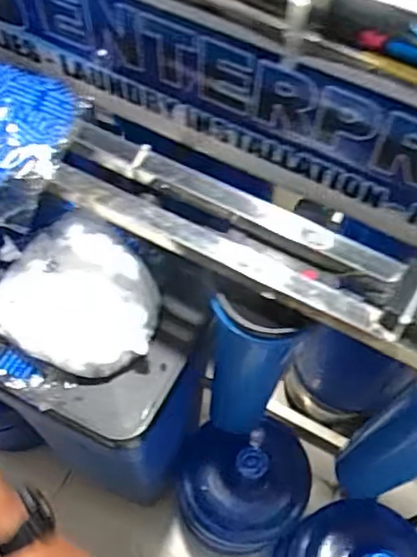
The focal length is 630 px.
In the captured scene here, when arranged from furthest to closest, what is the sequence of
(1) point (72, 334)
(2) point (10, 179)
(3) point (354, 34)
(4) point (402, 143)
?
(1) point (72, 334)
(2) point (10, 179)
(4) point (402, 143)
(3) point (354, 34)

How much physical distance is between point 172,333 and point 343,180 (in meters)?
0.326

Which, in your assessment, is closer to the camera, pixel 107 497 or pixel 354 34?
pixel 354 34

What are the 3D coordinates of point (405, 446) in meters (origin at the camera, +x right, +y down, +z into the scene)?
(0.302, 0.258, 0.960)

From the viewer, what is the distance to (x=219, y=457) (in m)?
1.120

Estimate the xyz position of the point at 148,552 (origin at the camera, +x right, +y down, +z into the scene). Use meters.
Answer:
(-0.138, 0.628, 1.389)

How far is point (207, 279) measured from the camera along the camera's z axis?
88.4 centimetres

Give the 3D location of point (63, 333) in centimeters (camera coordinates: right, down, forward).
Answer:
(-17.9, 6.8, 76.1)

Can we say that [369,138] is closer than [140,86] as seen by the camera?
Yes

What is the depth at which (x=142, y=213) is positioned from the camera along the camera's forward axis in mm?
638

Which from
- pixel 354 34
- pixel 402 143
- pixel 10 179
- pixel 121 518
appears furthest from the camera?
pixel 121 518

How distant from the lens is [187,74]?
2.008 feet

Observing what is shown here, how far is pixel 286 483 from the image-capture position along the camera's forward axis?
115.9 centimetres

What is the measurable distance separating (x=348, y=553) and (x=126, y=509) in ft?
1.773

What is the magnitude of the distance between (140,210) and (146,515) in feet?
3.241

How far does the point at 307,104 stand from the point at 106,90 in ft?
0.787

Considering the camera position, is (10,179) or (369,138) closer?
(369,138)

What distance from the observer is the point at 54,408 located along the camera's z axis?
2.542 feet

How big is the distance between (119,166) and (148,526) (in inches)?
39.61

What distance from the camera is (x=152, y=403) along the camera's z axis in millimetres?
798

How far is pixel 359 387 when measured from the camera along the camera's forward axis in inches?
49.22

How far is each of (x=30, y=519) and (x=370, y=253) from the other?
41.4 centimetres

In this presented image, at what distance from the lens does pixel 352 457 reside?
1.026m
